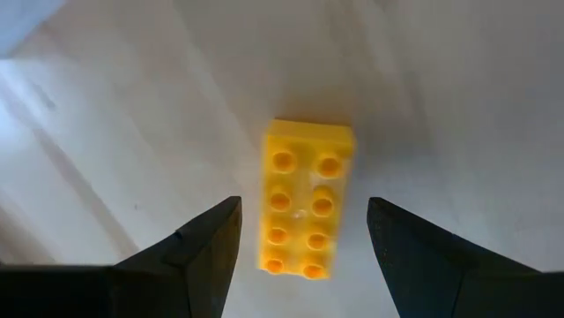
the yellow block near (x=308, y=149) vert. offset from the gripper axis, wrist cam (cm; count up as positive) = 2.5
